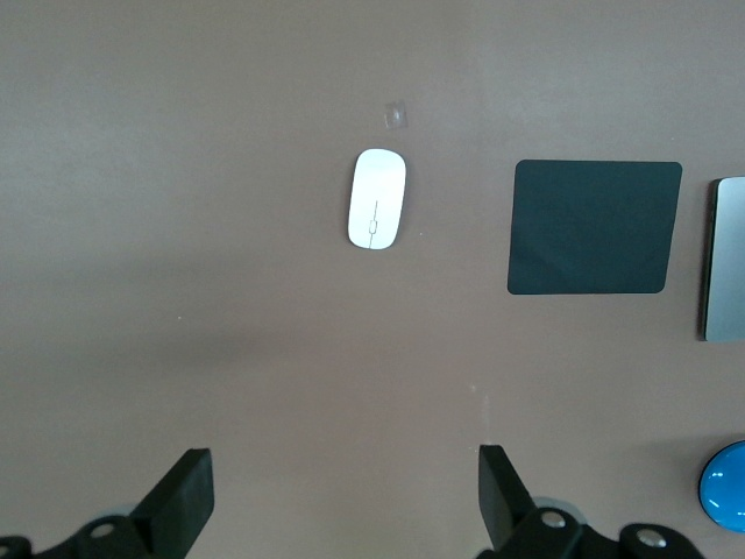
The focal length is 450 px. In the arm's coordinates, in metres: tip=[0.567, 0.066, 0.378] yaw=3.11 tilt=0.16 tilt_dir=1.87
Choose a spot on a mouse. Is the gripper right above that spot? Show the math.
Mouse: at (377, 214)
Where the gripper would land: (349, 258)
Offset right in the picture: about 0.033 m
Offset up in the picture: about 0.053 m
Picture right, in the arm's axes = (cos(yaw), sin(yaw)) = (cos(3.11), sin(3.11)) = (-1.000, 0.032)
Picture up, in the arm's axes = (-sin(yaw), cos(yaw)) = (-0.032, -1.000)
Move = offset right * picture right + offset up * picture up = 0.033 * (-1.000, 0.032) + 0.053 * (-0.032, -1.000) = (-0.035, -0.052) m
New position = tip + move = (0.567, 0.066) + (-0.035, -0.052) = (0.532, 0.014) m
Length of the move = sqrt((-0.035)^2 + (-0.052)^2) = 0.063 m
Lined up (within 0.02 m)? 0.063 >= 0.02, so no
